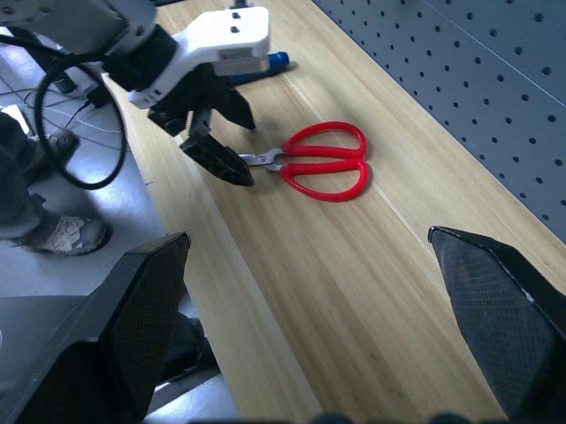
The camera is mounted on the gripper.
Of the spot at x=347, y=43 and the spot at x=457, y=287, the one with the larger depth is the spot at x=347, y=43.
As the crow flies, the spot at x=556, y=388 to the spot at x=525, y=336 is 0.9 centimetres.
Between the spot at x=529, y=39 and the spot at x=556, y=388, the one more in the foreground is the spot at x=556, y=388.
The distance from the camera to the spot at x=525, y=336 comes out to 6.5 centimetres.
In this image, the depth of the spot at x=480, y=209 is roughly 30.4 centimetres.
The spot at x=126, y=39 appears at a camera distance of 22.4 centimetres.
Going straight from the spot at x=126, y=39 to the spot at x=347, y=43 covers 28.7 centimetres.
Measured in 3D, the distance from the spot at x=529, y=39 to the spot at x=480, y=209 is 13.6 centimetres.
